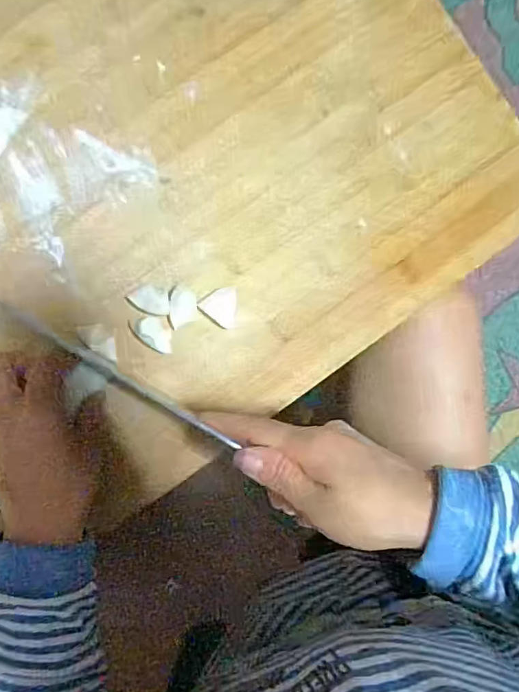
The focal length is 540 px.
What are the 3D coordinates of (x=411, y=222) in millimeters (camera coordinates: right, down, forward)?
(121, -95, 483)

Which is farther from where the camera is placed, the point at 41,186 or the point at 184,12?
the point at 184,12

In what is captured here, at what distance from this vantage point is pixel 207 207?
0.454m

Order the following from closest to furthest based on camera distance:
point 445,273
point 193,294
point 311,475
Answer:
point 311,475
point 193,294
point 445,273

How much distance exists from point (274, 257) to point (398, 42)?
207 millimetres

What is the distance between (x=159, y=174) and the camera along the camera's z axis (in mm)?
454

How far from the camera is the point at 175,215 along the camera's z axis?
0.448m

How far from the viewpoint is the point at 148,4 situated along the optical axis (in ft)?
1.580

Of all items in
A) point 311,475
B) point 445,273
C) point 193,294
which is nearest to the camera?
point 311,475

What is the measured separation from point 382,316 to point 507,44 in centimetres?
95.7

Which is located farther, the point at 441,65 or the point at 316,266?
the point at 441,65

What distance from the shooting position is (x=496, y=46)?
1.153m

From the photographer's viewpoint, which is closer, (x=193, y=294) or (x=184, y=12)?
(x=193, y=294)

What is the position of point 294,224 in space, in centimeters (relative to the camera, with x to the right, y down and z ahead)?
(2.5, -9.2, 46.6)

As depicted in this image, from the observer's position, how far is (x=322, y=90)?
487mm

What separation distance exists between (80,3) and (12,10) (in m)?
0.054

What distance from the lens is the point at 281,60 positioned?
48.4cm

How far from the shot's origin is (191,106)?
46.7 centimetres

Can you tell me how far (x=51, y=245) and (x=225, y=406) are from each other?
184 millimetres

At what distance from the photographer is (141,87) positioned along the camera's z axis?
1.532ft

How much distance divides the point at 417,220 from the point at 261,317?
0.154 meters

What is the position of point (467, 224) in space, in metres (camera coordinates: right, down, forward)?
(0.166, -0.093, 0.488)

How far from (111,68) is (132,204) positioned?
11.0cm
